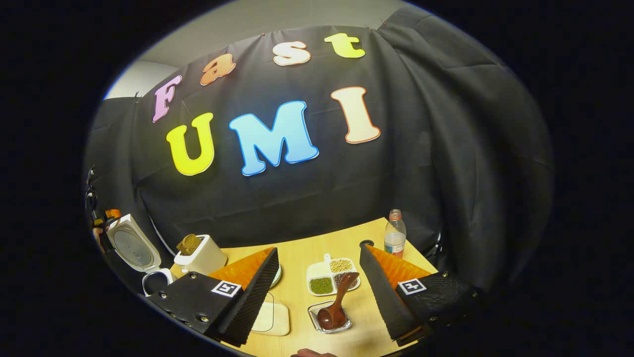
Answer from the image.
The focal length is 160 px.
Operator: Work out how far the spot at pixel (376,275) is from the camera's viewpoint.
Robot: Somewhere near 9.5 centimetres.
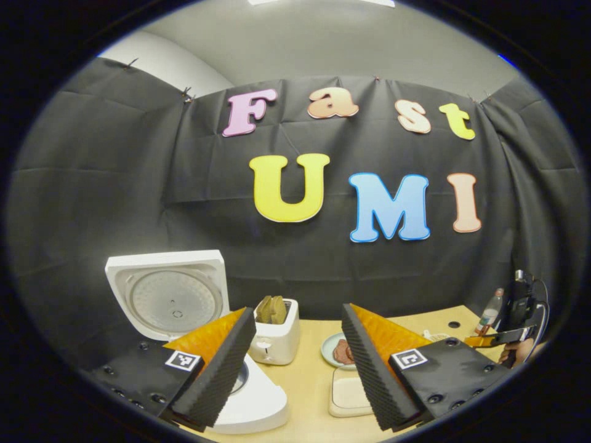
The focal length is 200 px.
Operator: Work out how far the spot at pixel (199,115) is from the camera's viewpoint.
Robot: Somewhere near 95.7 centimetres.
